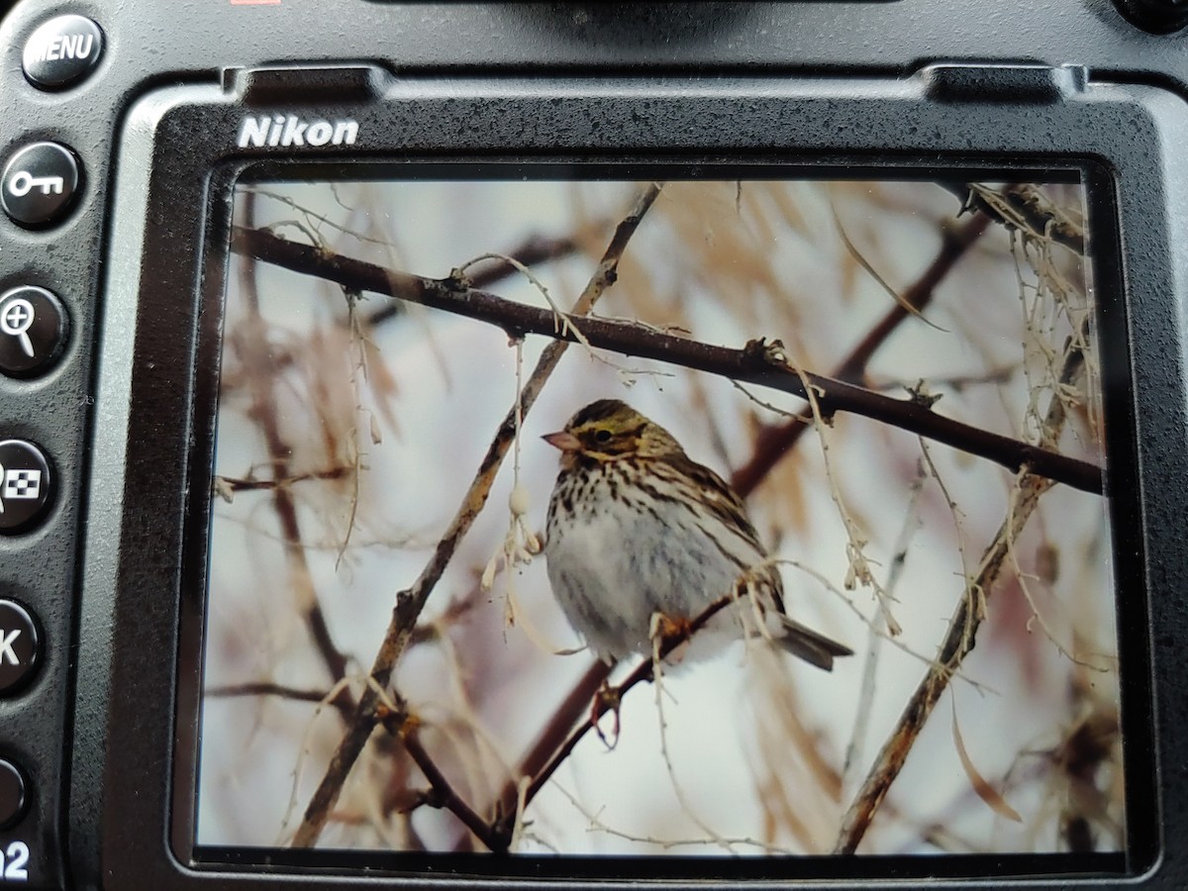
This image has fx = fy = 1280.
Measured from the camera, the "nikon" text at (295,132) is 9.8 centimeters away.
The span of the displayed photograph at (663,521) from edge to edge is 6.5 centimeters.
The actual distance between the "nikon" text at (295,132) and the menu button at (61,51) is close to 2.0 centimeters.
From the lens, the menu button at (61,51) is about 10.0 centimeters away.
